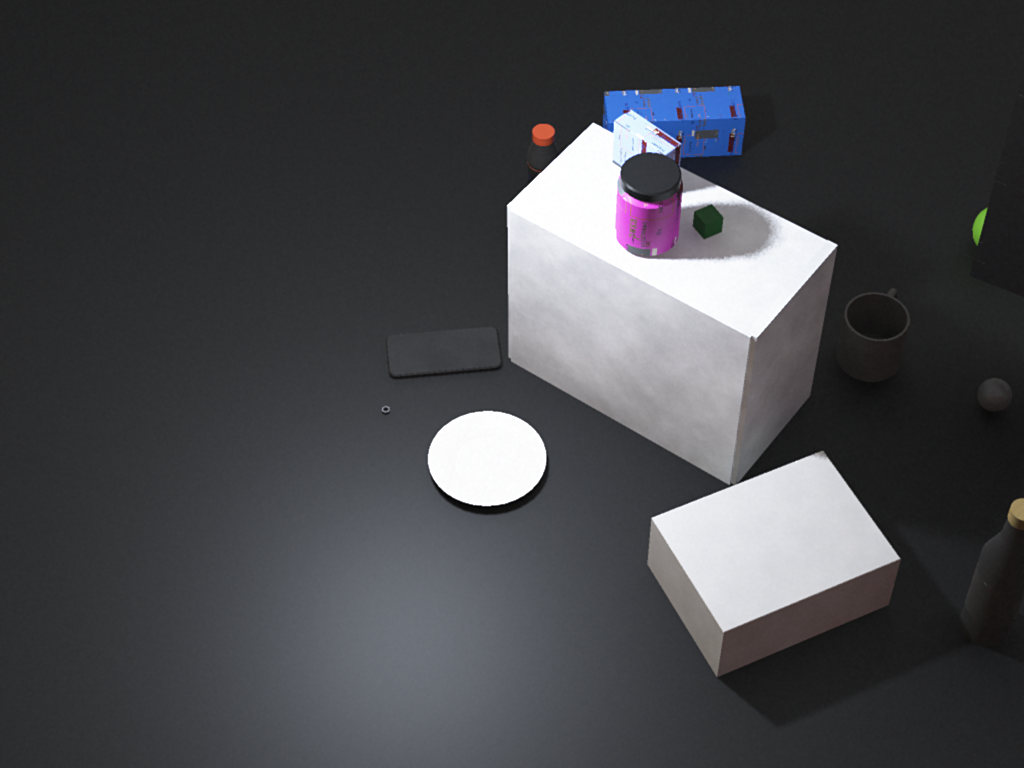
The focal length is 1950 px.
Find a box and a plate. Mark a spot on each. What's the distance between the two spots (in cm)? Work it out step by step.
Box: pixel (771, 562), depth: about 222.8 cm
Plate: pixel (487, 458), depth: about 244.0 cm
Gap in the image plane: about 34.5 cm
Depth gap = 244.0 - 222.8 = 21.2 cm
Distance = sqrt(gap in the image plane^2 + depth gap^2) = sqrt(34.5^2 + 21.2^2) = 40.5 cm
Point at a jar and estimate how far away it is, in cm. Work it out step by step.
Location: (648, 204)
Edges: (646, 255), (651, 152)
Size in the image = sqrt((651 - 646)^2 + (255 - 152)^2) = 103 px
Real size: about 12.0 cm
Distance from the camera = focal length * real size / size in the image = 1950 * 12.0 / 103 = 227.2 cm
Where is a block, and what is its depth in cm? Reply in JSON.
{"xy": [708, 221], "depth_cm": 228.0}
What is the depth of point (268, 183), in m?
2.754
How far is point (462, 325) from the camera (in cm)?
258.5
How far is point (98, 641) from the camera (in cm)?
227.8
